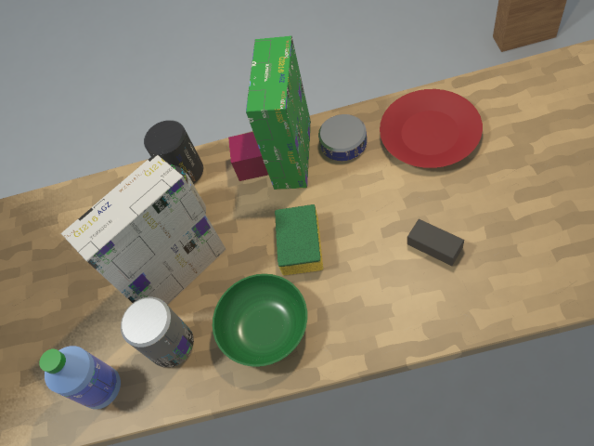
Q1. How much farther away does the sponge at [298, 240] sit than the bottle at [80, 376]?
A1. Measured from the camera, the sponge at [298, 240] sits behind the bottle at [80, 376] by 12.7cm.

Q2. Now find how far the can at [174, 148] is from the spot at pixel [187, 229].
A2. The segment joining the spot at pixel [187, 229] and the can at [174, 148] has a length of 17.2cm.

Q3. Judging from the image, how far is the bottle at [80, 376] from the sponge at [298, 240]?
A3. Going straight from the bottle at [80, 376] to the sponge at [298, 240] covers 37.2cm.

